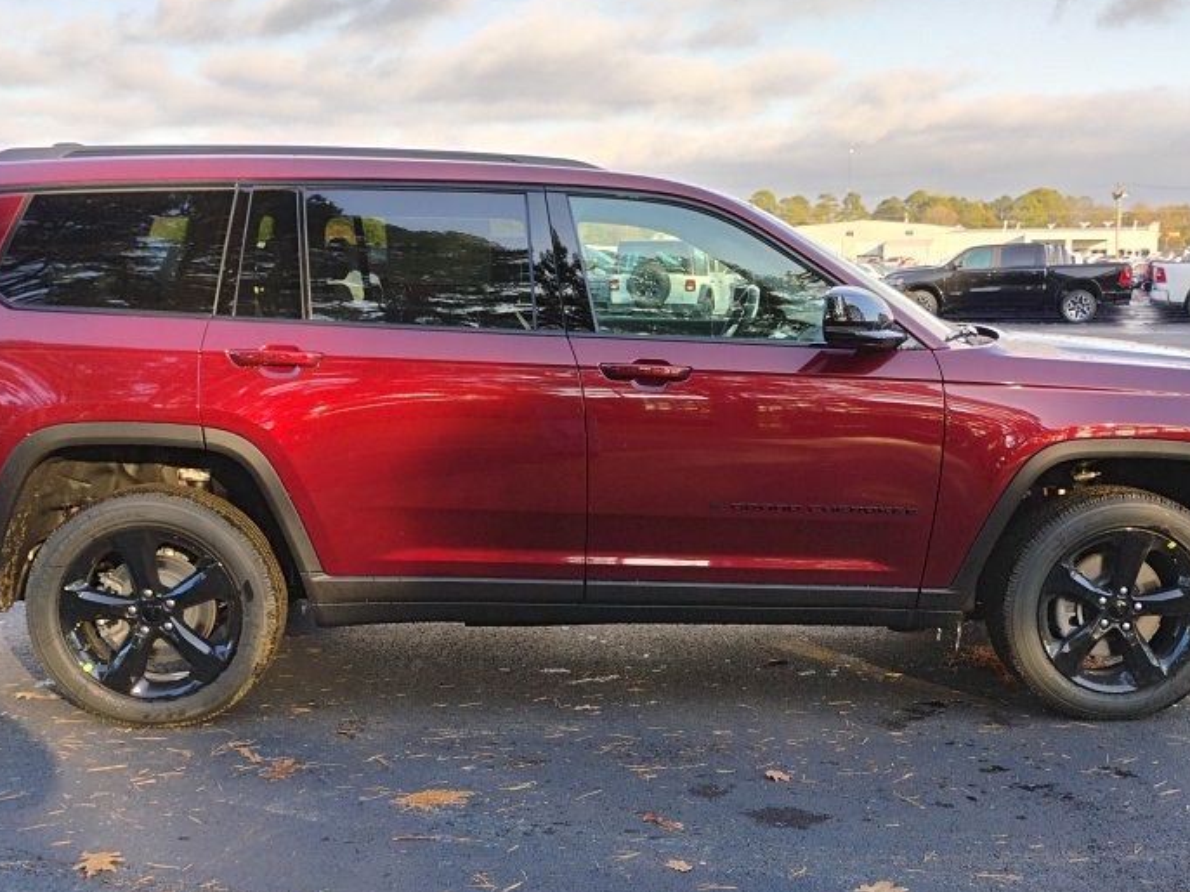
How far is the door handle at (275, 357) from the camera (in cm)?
427.6
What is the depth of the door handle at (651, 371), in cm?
436.2
